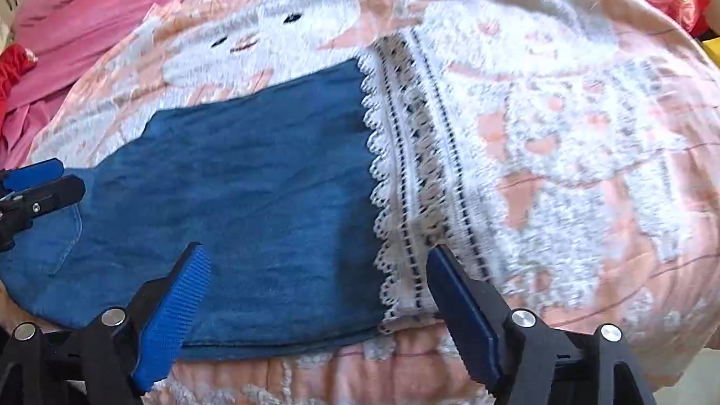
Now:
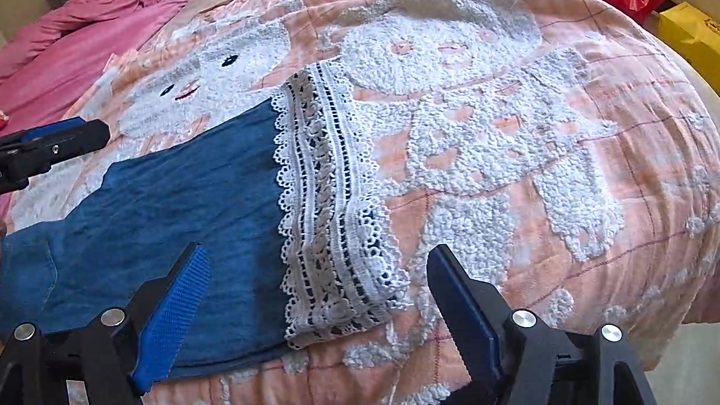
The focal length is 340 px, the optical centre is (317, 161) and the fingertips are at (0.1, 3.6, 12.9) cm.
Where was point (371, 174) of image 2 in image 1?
[479, 150]
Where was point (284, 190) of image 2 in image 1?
[376, 157]
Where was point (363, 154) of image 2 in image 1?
[467, 129]
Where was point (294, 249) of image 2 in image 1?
[393, 221]
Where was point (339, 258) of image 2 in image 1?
[461, 235]
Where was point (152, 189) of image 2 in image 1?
[207, 142]
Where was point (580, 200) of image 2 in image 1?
[660, 205]
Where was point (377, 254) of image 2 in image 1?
[503, 234]
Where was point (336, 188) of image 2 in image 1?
[444, 160]
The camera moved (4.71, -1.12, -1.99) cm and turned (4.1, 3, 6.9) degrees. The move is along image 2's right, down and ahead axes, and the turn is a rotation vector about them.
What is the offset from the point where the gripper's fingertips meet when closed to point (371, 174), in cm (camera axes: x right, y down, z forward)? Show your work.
In image 1: (479, 150)
Lens distortion: too large to triangulate
Depth by eye ≈ 19.5 cm
Right of the camera = (x - centre x) * depth / focal length = (371 - 317) * 19.5 / 340 = 3.1 cm
Down from the camera = (y - centre y) * depth / focal length = (174 - 161) * 19.5 / 340 = 0.7 cm
Offset = (right, down, depth) - fingertips = (3.1, 0.7, 19.5) - (0.1, 3.6, 12.9) = (3.0, -2.9, 6.6) cm
If I closed now, would that point be between the fingertips? no
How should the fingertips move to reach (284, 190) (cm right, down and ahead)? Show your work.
In image 1: (376, 157)
Lens distortion: small
Without the rotation = (376, 157) rotated by (-4.1, -3, -6.9) degrees = (358, 175)
Shift in x = 358 - 284 = 74 px
Pixels from centre = 358 - 317 = 41 px
Depth = (focal length * move right - pixels from centre * move ahead) / shift = (340 * 4.71 - 41 * (-1.99)) / 74 = (1601.4 - (-81.59)) / 74 = 1682.99 / 74 = 22.7 cm
Right of the camera = (x - centre x) * depth / focal length = (284 - 317) * 22.7 / 340 = -2.2 cm
Down from the camera = (y - centre y) * depth / focal length = (190 - 161) * 22.7 / 340 = 1.9 cm
Offset = (right, down, depth) - fingertips = (-2.2, 1.9, 22.7) - (0.1, 3.6, 12.9) = (-2.3, -1.7, 9.8) cm
If I closed now, would that point be between the fingertips? no
